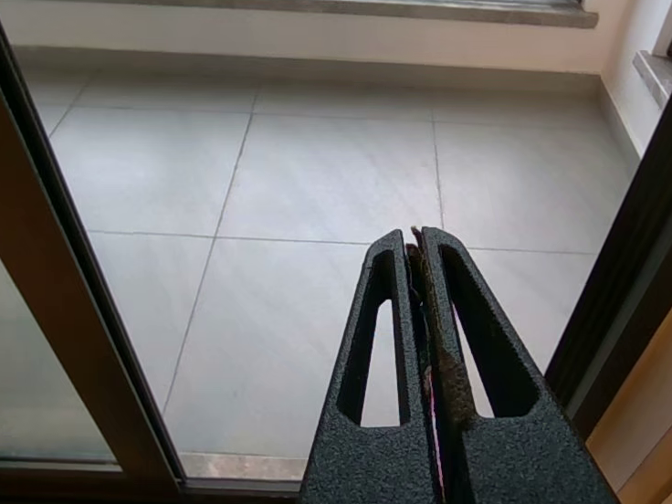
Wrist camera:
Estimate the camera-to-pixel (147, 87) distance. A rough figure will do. About 7 feet
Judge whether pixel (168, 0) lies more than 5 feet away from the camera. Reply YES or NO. YES
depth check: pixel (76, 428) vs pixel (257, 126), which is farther Pixel (257, 126)
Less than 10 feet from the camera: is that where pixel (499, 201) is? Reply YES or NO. YES
